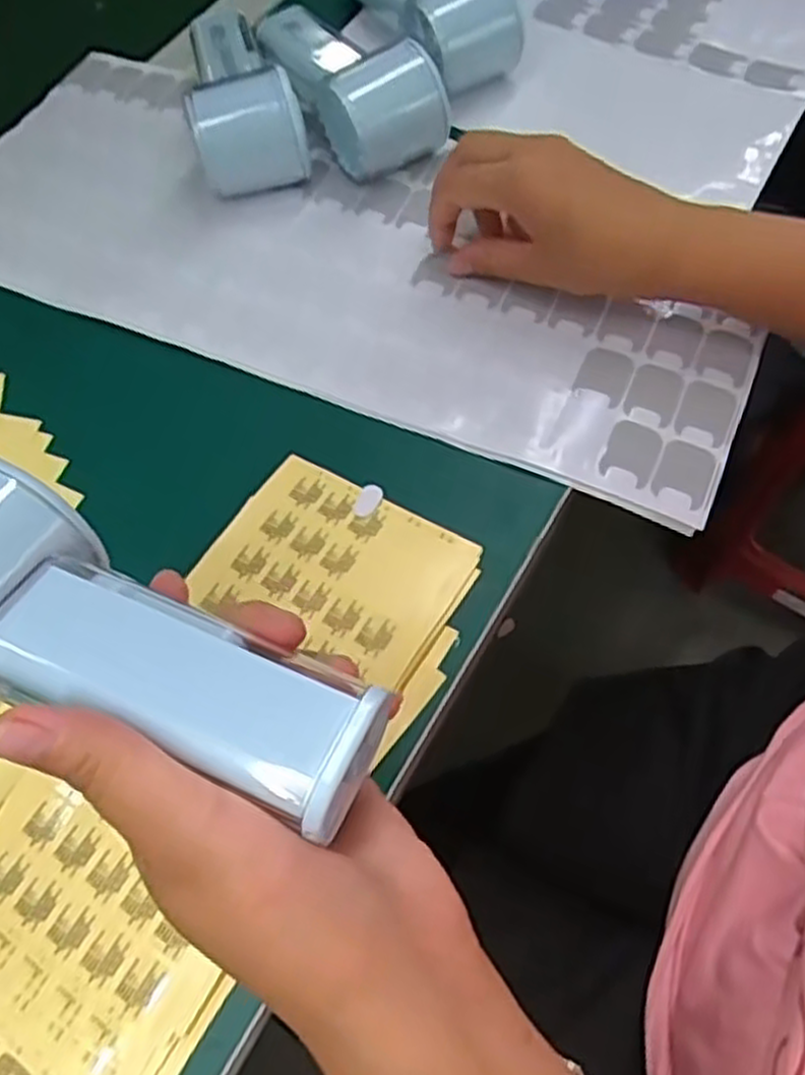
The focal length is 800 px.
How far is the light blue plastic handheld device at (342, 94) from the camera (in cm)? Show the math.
Edge pixels: (291, 6), (401, 169)
Physical size ~ 11.6 cm
Size in pixels = sqrt((401 - 291)**2 + (169 - 6)**2) = 197 px
Depth = focal length * physical size / size in pixels = 800 * 11.6 / 197 = 47.1 cm
